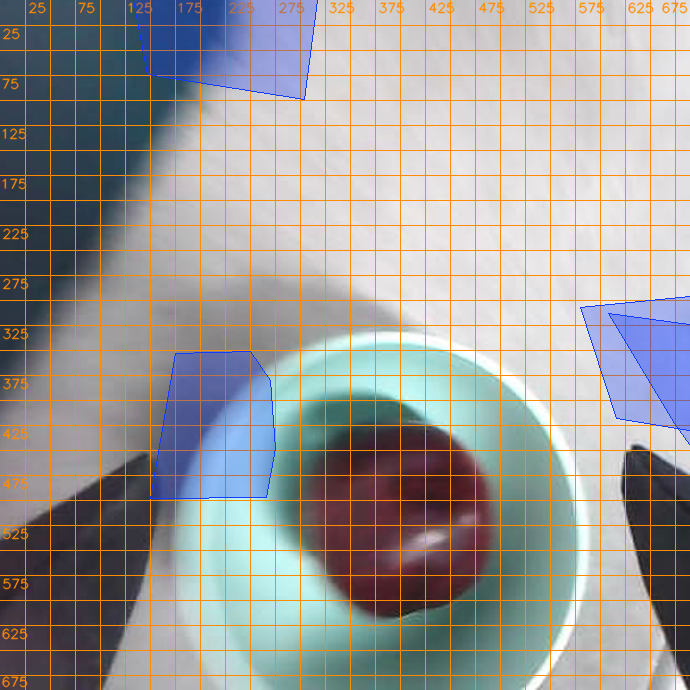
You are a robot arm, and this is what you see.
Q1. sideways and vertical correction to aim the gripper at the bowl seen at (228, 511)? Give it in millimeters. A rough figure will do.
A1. 54 left and 81 down

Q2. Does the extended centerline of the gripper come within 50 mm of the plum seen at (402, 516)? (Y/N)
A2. N

